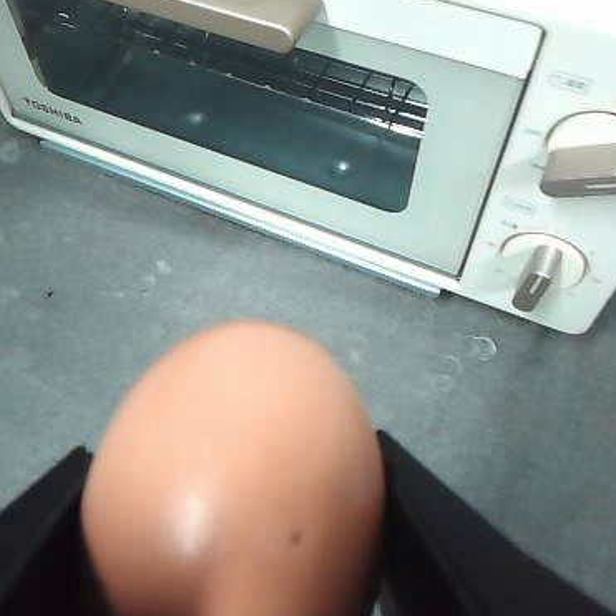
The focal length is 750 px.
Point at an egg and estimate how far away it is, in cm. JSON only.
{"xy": [236, 488], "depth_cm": 9.2}
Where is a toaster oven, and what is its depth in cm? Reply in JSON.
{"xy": [469, 102], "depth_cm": 29.1}
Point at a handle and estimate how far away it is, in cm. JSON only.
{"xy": [236, 7], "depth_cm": 27.7}
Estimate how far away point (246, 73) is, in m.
0.495
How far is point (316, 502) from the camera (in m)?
0.093
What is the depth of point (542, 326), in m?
0.409
